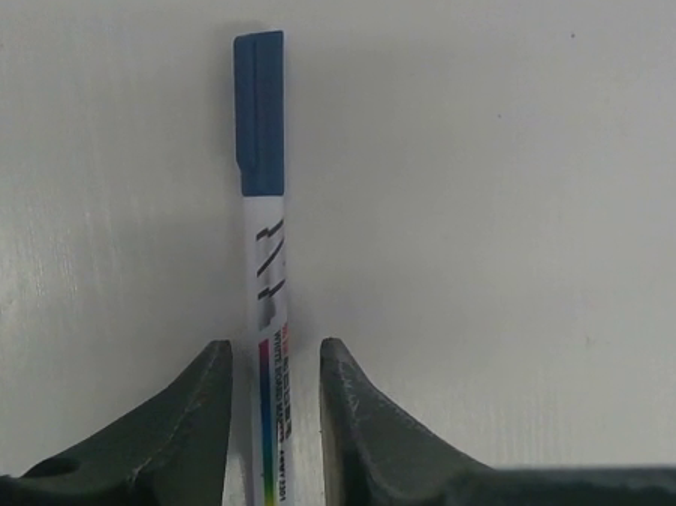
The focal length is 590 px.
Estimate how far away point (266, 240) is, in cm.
14.6
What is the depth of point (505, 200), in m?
0.176
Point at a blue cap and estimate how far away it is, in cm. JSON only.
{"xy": [259, 51], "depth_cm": 13.9}
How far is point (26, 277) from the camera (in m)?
0.135
